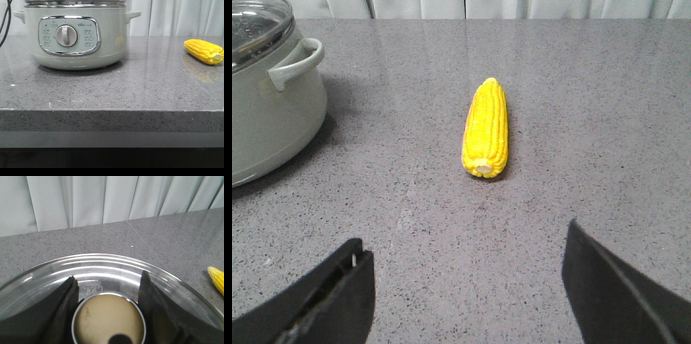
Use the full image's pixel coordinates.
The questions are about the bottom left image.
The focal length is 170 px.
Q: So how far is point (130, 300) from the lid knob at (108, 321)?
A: approximately 19 mm
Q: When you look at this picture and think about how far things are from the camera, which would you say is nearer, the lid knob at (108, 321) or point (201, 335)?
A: point (201, 335)
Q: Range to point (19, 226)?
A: approximately 440 mm
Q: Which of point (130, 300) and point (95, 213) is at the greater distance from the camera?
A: point (95, 213)
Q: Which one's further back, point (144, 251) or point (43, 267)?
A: point (144, 251)
